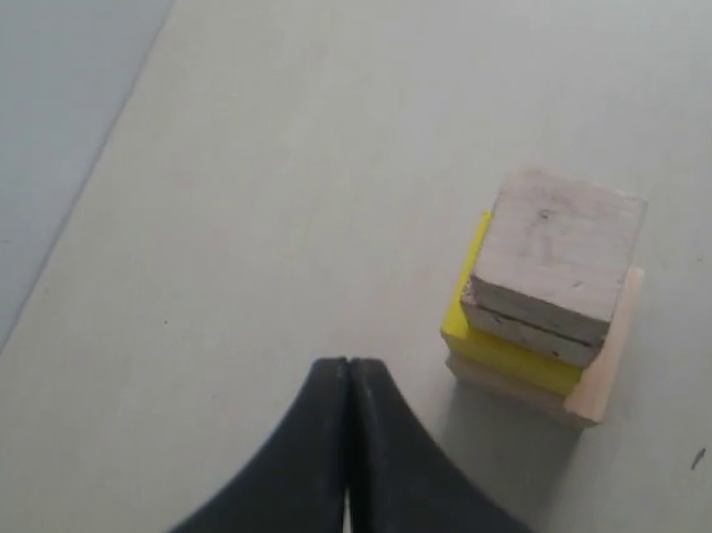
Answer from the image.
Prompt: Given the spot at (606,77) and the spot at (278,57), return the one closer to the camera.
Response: the spot at (606,77)

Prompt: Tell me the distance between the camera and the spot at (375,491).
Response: 7.6 cm

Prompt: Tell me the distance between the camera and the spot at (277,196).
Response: 47.3 cm

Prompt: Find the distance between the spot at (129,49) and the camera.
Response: 52.0 cm

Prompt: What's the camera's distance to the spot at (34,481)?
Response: 45.6 cm

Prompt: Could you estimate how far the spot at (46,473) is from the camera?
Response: 45.5 cm

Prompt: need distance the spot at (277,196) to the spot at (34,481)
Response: 27.4 cm

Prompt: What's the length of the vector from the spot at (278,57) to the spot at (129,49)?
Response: 13.1 cm

